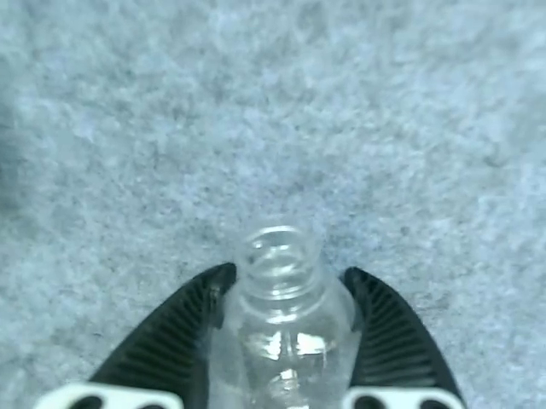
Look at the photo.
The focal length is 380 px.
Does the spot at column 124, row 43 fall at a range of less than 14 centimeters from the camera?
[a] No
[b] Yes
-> [b] Yes
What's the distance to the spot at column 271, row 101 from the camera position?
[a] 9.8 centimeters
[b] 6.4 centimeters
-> [a] 9.8 centimeters
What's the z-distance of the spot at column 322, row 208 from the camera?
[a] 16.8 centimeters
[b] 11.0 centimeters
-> [b] 11.0 centimeters
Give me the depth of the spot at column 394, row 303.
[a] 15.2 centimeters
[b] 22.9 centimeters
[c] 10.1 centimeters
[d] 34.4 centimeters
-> [c] 10.1 centimeters
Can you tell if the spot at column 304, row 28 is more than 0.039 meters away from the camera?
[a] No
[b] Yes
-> [b] Yes
